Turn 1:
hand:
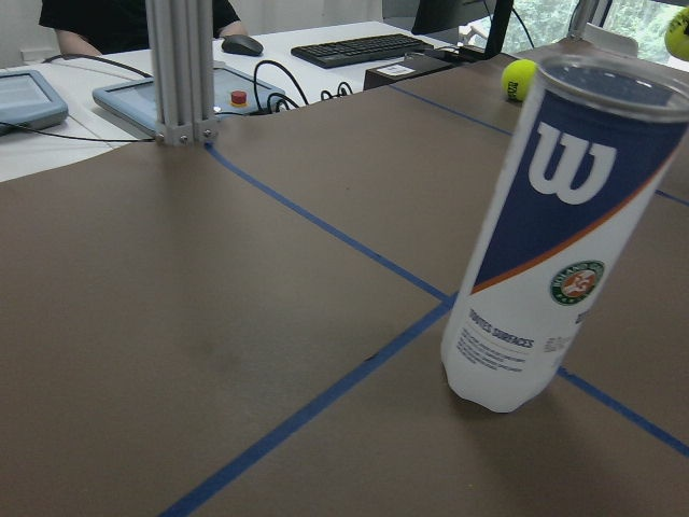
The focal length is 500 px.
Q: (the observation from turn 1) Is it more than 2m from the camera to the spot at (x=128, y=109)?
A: no
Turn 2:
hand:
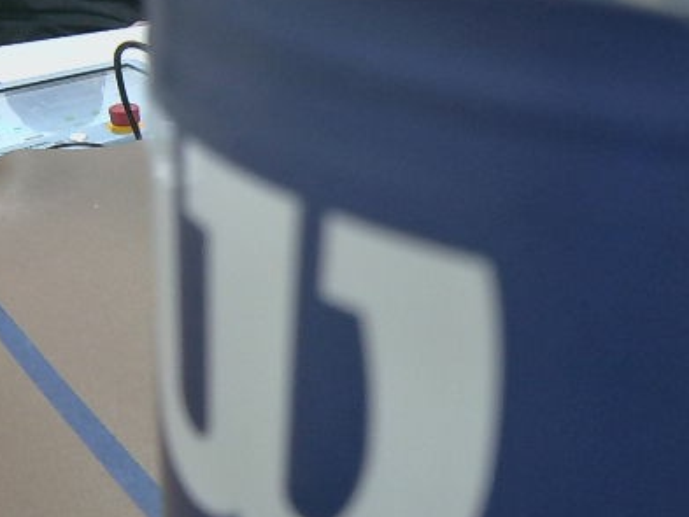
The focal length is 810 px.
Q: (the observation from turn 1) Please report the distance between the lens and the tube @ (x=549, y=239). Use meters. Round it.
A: 0.25
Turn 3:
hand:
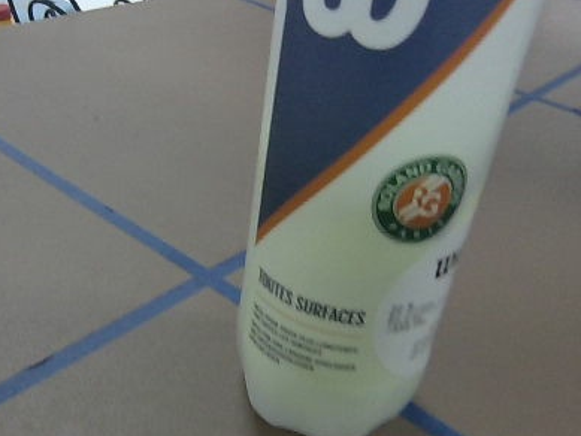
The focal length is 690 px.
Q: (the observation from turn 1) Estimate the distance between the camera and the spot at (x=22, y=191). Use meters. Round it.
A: 0.47
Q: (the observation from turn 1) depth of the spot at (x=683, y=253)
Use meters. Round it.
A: 0.53
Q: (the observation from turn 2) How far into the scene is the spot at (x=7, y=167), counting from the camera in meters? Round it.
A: 0.52
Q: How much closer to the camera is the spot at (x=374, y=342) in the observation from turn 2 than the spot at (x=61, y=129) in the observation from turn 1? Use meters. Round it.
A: 0.66
